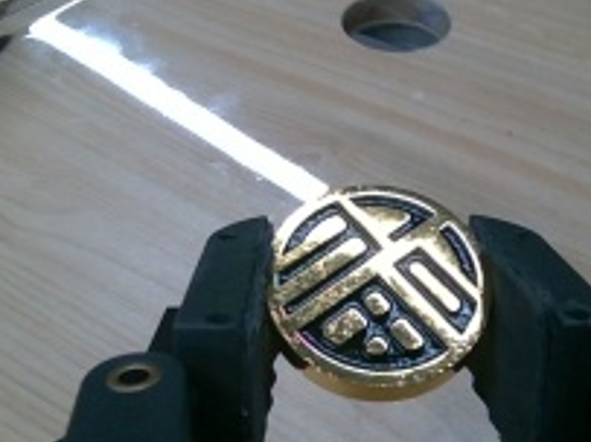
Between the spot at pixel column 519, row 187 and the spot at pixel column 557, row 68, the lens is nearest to the spot at pixel column 519, row 187.
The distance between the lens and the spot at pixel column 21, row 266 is 20.8 centimetres.
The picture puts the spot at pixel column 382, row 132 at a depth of 24.2 centimetres.
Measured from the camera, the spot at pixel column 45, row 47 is 29.0 centimetres away.
